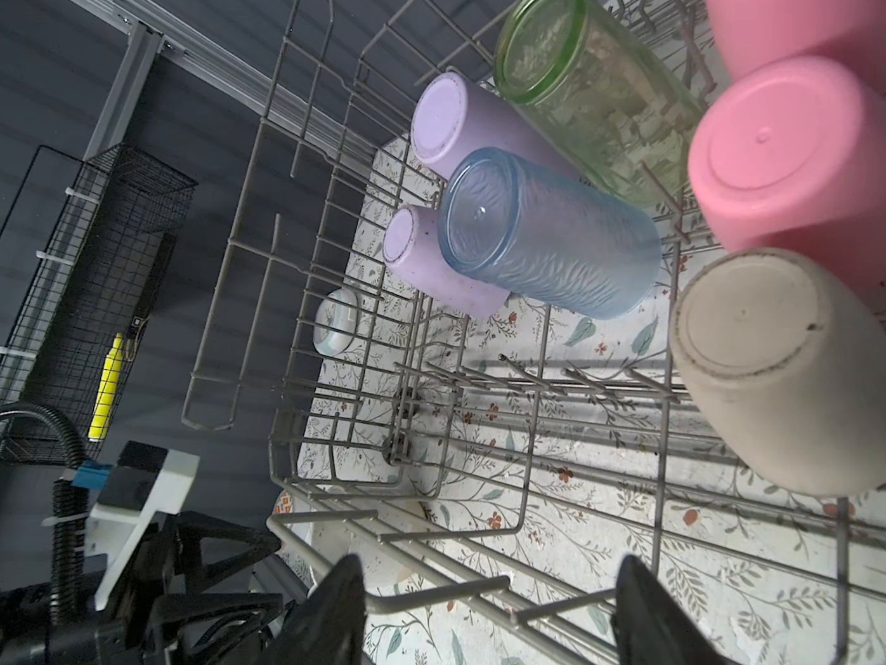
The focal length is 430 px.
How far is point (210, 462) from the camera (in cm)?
71.3
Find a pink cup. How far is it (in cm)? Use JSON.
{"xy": [835, 11], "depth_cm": 18.3}
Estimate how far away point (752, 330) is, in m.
0.144
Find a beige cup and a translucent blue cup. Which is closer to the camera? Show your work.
Beige cup: at (788, 363), depth ~ 13.3 cm
Translucent blue cup: at (539, 236), depth ~ 22.5 cm
Comparison: 13.3 < 22.5
Closer: beige cup
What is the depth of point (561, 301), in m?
0.277
